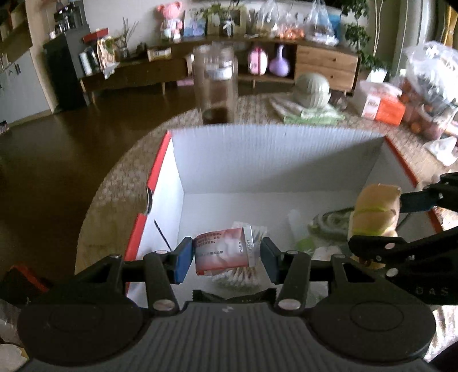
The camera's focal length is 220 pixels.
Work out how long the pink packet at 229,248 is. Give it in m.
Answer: 0.04 metres
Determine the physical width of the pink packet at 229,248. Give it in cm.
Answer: 3 centimetres
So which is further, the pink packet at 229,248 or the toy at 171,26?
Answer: The toy
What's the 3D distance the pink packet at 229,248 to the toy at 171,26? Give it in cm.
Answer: 194 centimetres
